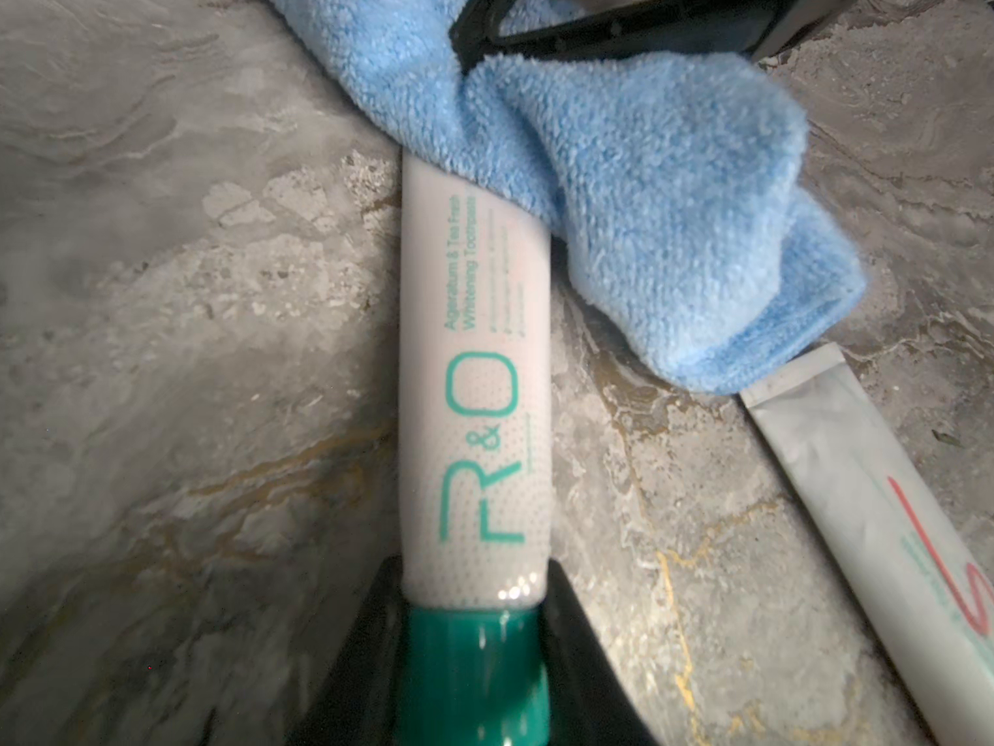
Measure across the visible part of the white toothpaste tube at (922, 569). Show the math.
Real size ≈ 3.5 cm
Edges: (864, 608), (962, 543)
Size in the image = √((962 - 864)² + (608 - 543)²) = 118 px
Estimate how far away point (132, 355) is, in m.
0.10
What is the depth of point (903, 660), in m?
0.12
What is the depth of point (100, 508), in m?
0.09
